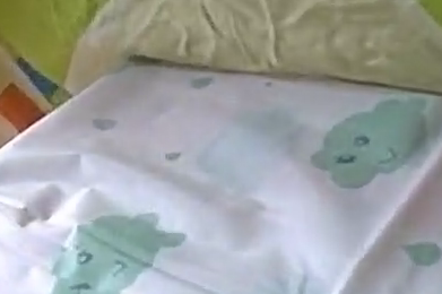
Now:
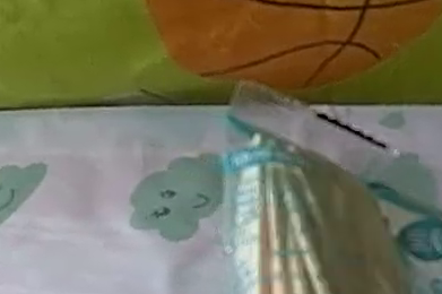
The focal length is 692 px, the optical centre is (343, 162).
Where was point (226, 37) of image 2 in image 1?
out of view
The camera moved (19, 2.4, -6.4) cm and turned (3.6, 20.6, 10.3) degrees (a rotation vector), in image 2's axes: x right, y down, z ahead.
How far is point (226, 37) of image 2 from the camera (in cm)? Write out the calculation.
Same point in image 1: out of view, so can't triangulate
Estimated depth ≈ 32.9 cm
